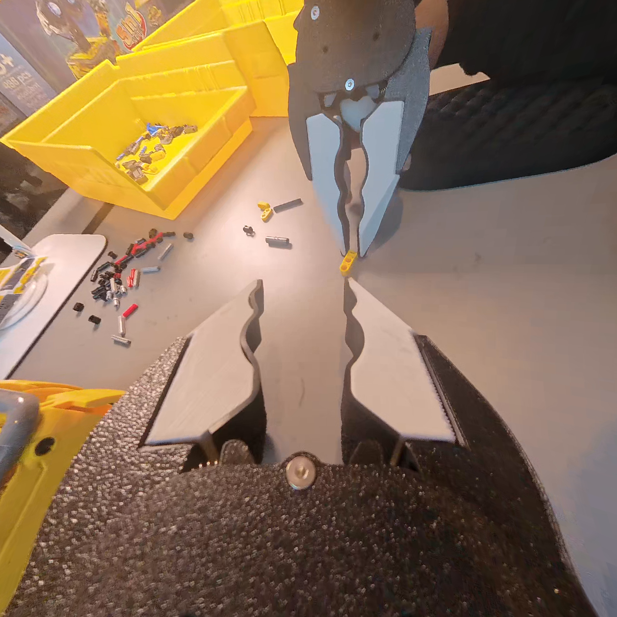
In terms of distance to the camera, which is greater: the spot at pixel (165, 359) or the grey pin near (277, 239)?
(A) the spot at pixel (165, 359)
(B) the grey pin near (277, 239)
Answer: B
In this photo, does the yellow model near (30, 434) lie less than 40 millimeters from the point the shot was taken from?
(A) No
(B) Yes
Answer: A
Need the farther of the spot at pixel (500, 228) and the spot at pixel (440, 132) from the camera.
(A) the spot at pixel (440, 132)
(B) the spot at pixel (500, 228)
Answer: A
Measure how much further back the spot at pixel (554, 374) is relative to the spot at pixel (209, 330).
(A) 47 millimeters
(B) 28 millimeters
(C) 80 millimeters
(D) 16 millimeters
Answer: A
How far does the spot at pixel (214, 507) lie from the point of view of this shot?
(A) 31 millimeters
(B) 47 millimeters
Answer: B
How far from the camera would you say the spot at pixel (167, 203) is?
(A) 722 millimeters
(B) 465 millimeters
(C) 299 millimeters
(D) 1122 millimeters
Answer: C
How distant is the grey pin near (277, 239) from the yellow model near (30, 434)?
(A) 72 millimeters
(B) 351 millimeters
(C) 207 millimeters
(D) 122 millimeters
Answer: C
